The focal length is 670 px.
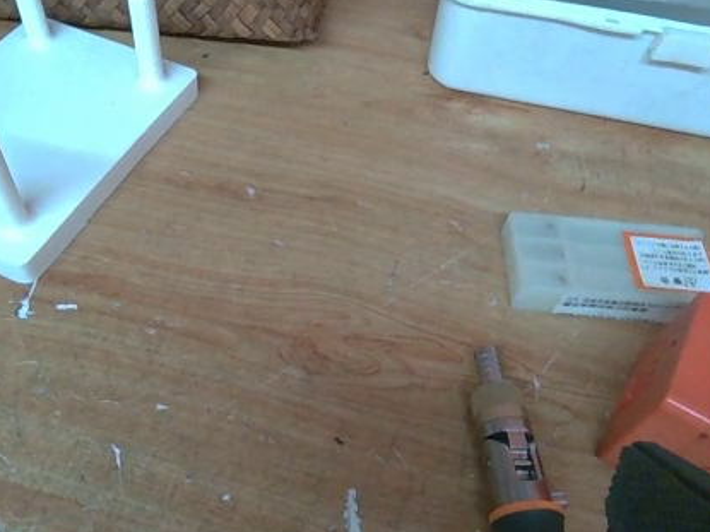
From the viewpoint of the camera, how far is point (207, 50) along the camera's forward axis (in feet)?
1.357

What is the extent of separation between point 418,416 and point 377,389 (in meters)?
0.021

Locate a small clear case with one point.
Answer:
(613, 264)

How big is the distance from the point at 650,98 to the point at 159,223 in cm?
28.6

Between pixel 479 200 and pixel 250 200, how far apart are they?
123 millimetres

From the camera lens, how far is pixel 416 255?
33.8 centimetres

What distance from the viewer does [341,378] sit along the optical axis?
292mm

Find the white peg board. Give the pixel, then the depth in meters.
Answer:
(23, 141), 0.331 meters

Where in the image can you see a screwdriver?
(527, 526)

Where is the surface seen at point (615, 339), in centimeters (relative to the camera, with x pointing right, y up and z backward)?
(12.0, -3.4, -32.3)

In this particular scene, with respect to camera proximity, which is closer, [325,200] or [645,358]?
[645,358]

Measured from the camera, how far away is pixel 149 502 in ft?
0.821

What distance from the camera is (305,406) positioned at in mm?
282

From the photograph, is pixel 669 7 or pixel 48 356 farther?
pixel 669 7

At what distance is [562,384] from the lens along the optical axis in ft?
1.001

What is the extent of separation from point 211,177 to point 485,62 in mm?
172

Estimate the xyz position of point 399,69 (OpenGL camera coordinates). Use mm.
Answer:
(28, 125, -424)

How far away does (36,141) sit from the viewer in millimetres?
332

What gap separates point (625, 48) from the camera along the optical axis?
0.369m

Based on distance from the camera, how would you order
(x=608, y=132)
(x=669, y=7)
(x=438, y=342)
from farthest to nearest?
1. (x=608, y=132)
2. (x=669, y=7)
3. (x=438, y=342)
